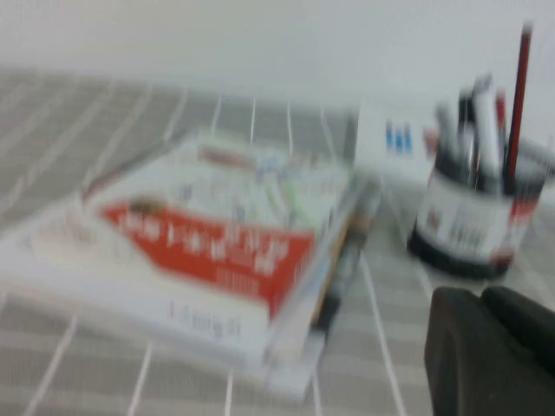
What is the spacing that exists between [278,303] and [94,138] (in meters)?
0.343

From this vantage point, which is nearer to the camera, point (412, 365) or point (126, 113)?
point (412, 365)

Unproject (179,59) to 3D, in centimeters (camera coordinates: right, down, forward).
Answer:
(-12.7, -21.5, 72.6)

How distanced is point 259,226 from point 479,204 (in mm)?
157

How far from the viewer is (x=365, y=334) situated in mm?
340

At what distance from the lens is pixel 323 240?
39.9cm

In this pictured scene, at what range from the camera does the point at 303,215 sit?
0.406m

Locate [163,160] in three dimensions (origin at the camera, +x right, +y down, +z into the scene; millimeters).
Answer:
(-97, -49, 469)

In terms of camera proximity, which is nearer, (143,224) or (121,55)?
(143,224)

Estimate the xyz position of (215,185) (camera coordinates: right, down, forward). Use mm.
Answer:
(-47, -25, 438)

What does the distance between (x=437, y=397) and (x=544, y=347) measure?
29mm

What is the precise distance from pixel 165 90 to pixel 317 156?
26.8 centimetres

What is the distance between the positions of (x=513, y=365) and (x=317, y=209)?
340 mm

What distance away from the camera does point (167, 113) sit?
0.657 m

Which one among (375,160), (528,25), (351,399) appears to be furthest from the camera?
(528,25)

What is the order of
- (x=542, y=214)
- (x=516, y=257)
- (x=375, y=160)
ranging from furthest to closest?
(x=375, y=160)
(x=542, y=214)
(x=516, y=257)

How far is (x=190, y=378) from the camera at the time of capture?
0.962 feet

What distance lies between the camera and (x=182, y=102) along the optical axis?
69.7 centimetres

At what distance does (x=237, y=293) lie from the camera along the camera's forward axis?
1.045 ft

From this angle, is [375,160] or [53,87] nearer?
[375,160]

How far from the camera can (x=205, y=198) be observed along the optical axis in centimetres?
41.5

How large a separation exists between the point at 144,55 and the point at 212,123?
16.8 cm

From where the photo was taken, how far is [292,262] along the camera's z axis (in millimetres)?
349
